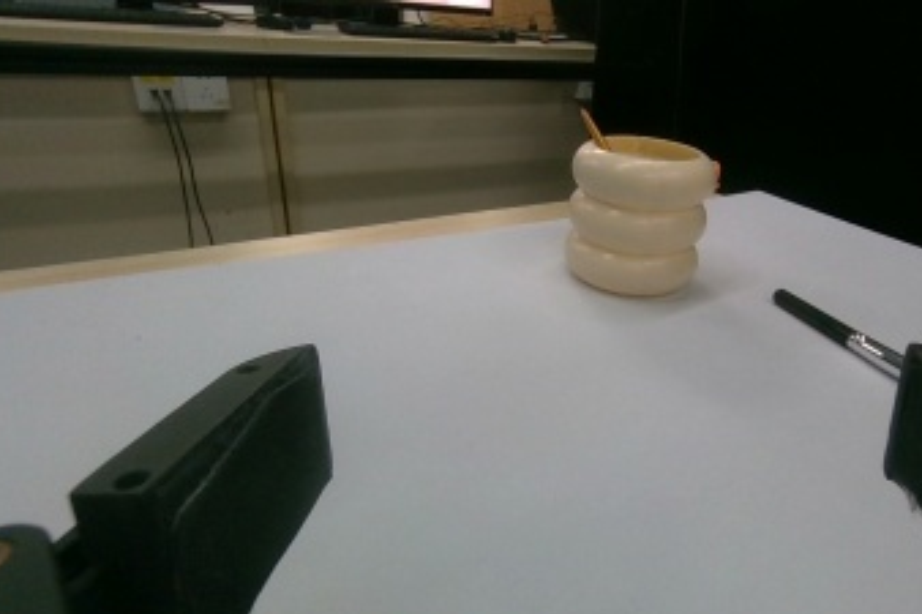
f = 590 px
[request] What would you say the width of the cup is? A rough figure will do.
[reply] Edge to edge, the cup spans 96 mm.
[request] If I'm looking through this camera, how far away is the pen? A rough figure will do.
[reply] The pen is at a depth of 397 mm.
